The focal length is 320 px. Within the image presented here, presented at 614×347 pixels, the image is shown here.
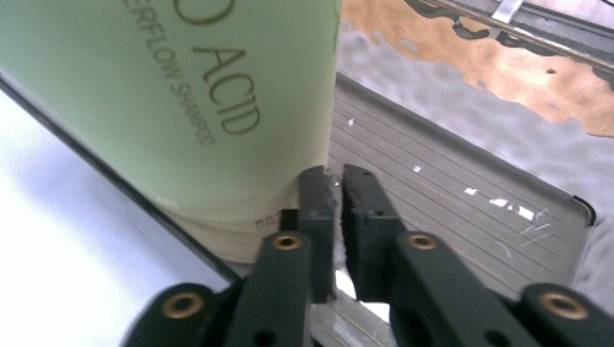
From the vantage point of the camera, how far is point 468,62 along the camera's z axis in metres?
0.160

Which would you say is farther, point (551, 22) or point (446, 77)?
point (551, 22)

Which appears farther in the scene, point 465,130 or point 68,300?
point 465,130

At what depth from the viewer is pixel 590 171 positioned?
16.2 cm

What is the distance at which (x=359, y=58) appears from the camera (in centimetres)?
20.5

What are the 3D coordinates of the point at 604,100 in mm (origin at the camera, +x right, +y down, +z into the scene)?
(130, -32, 136)

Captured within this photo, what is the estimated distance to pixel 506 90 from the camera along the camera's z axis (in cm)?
15.8

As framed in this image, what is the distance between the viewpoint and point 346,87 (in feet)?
0.720

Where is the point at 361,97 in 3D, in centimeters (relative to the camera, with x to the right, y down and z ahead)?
(3.7, -5.2, 21.5)

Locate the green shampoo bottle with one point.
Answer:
[165,94]

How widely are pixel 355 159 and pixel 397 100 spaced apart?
2.11 inches

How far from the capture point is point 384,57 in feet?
0.630

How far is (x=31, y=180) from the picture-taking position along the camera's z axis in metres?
0.192

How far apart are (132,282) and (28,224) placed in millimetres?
75

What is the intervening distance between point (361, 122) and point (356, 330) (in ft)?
0.403

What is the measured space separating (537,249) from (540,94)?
0.264 ft

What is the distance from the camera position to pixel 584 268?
6.16 inches

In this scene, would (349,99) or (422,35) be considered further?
(349,99)
